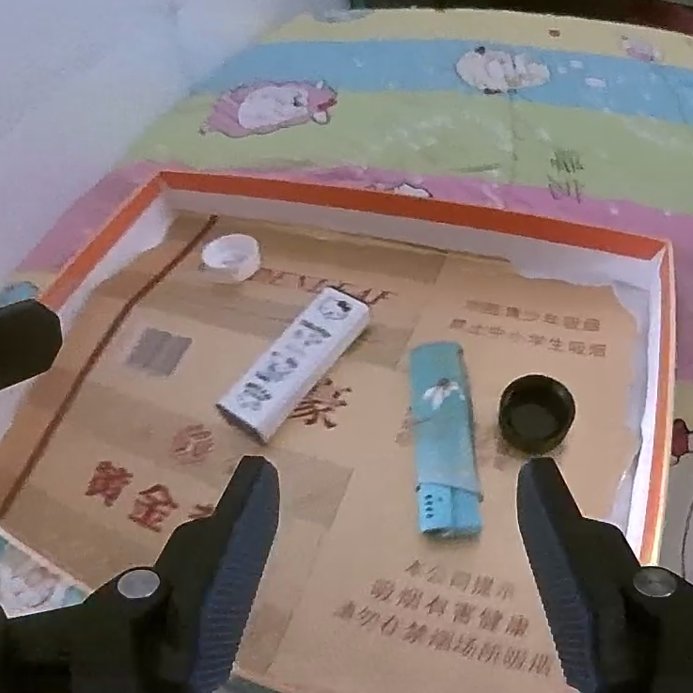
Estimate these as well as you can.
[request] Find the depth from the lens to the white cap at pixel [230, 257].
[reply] 11.8 inches
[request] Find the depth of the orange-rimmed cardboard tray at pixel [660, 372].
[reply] 8.6 inches
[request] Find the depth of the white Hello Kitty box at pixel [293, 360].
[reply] 9.5 inches
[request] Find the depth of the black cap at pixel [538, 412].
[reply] 8.9 inches
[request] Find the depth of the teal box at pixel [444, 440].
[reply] 8.4 inches
